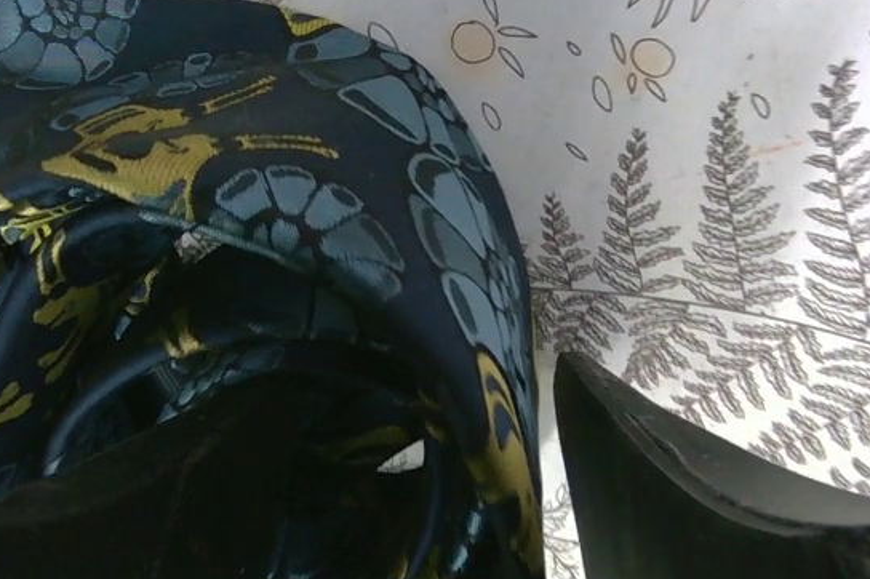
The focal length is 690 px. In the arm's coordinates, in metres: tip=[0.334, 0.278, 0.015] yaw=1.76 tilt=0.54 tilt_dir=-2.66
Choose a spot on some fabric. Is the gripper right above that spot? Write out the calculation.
Fabric: at (112, 120)
Spot straight below the gripper: (437, 344)
Gap right in the image ~ -0.049 m
Gap up in the image ~ 0.055 m
Image right, in the arm's axes = (cos(yaw), sin(yaw)) = (cos(1.76), sin(1.76)) = (-0.188, 0.982)
Image up, in the arm's axes = (-sin(yaw), cos(yaw)) = (-0.982, -0.188)
Move = gap right * image right + gap up * image up = -0.049 * (-0.188, 0.982) + 0.055 * (-0.982, -0.188) = (-0.045, -0.058) m
Goal = tip + move = (0.334, 0.278) + (-0.045, -0.058) = (0.289, 0.220) m
Length of the move = sqrt((-0.045)**2 + (-0.058)**2) = 0.073 m
Lined up (within 0.02 m)? 0.073 >= 0.02, so no
